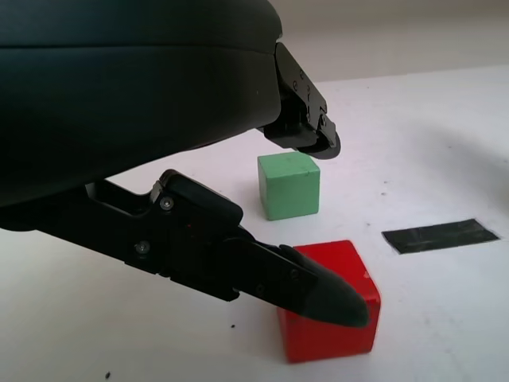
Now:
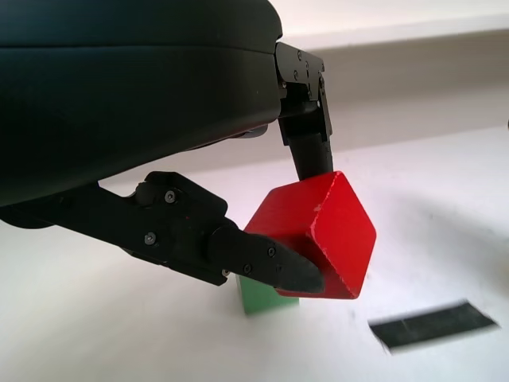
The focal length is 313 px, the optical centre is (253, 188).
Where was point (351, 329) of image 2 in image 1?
[366, 236]
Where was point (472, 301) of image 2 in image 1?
[479, 219]
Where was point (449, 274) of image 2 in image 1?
[461, 195]
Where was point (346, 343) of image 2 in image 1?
[360, 246]
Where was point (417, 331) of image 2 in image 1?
[425, 240]
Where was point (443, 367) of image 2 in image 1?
[445, 267]
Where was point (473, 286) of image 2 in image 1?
[482, 207]
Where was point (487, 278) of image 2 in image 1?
[496, 200]
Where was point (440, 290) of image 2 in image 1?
[450, 209]
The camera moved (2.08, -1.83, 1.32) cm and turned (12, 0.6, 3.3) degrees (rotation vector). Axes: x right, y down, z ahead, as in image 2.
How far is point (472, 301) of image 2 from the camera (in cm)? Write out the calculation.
Match in image 1: (479, 219)
Lens distortion: small
With the camera's turn undone = (479, 219) rotated by (-12, -0.6, -3.3) degrees = (486, 273)
Parallax in y = 273 − 301 = -28 px
Pixels from centre = 273 − 188 = 85 px
Depth = (focal length × move down − pixels from centre × move ahead) / parallax = (313 × (-1.83) − 85 × 1.32) / (-28) = (-572.79 − 112.2) / (-28) = -684.99 / (-28) = 24.5 cm
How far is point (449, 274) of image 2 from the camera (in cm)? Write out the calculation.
Match in image 1: (461, 195)
Lens distortion: small
With the camera's turn undone = (461, 195) rotated by (-12, -0.6, -3.3) degrees = (463, 249)
Parallax in y = 249 − 274 = -25 px
Pixels from centre = 249 − 188 = 61 px
Depth = (focal length × move down − pixels from centre × move ahead) / parallax = (313 × (-1.83) − 61 × 1.32) / (-25) = (-572.79 − 80.52) / (-25) = -653.31 / (-25) = 26.1 cm
